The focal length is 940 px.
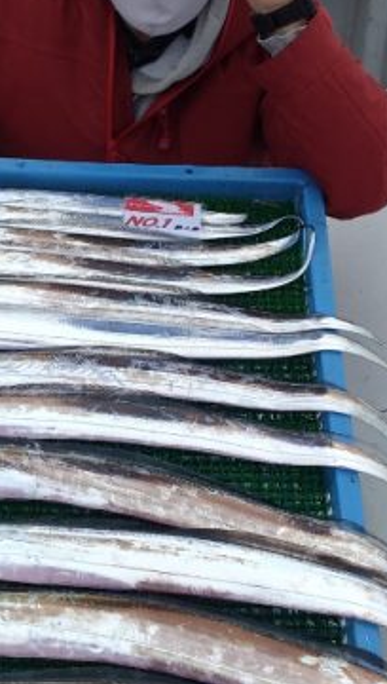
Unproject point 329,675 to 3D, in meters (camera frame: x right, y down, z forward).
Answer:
(0.23, 0.56, 1.59)

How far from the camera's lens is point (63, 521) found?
1.74 meters

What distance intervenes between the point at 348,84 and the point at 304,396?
0.81 metres

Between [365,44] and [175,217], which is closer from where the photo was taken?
[175,217]

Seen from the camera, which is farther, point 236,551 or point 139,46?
point 139,46

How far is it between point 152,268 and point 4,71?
832mm

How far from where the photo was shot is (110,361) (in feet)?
6.66

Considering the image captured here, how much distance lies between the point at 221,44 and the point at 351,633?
155 centimetres

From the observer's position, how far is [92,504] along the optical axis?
1.76 metres

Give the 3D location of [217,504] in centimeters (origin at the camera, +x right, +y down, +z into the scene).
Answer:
(4, 31, 180)

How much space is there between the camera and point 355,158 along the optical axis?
2357mm

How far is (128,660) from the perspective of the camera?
1571 millimetres

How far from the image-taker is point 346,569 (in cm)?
173

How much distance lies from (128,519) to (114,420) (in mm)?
212

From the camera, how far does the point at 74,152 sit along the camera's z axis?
2.77 metres

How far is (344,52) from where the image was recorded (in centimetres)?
235

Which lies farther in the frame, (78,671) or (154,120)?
(154,120)

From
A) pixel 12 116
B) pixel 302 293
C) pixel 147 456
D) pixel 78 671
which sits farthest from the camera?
pixel 12 116

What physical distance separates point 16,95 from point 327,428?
1.41m

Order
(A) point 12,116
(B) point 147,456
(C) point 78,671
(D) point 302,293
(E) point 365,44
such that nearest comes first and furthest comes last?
1. (C) point 78,671
2. (B) point 147,456
3. (D) point 302,293
4. (A) point 12,116
5. (E) point 365,44

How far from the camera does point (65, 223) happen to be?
2360mm

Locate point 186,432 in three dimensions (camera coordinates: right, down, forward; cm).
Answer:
(-1, 18, 190)

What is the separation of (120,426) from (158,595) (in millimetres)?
366
